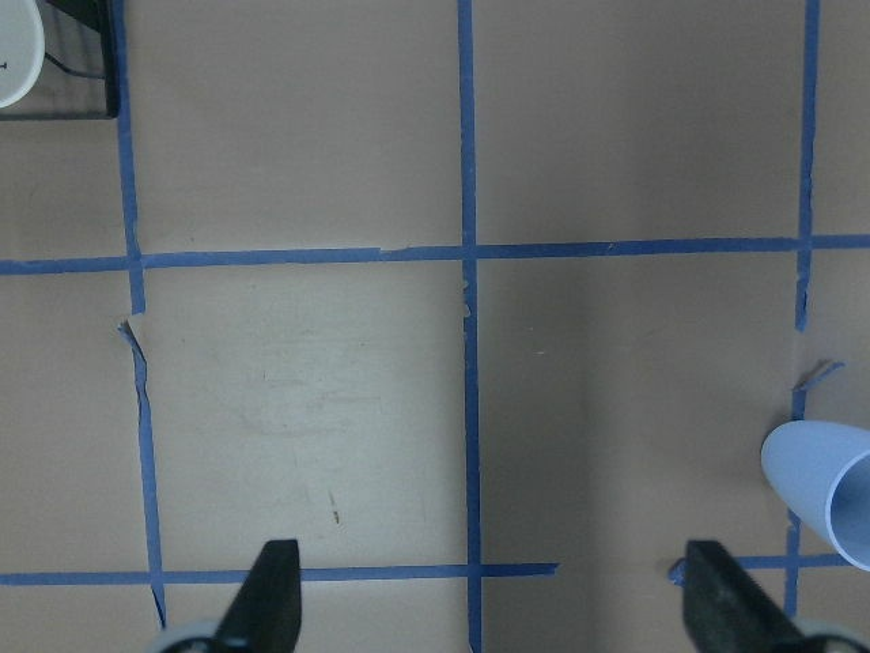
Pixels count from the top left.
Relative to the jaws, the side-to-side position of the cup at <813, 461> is 0.223 m to the right.
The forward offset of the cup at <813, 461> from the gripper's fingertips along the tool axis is 0.235 m.
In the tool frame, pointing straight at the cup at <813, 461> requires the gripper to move down.
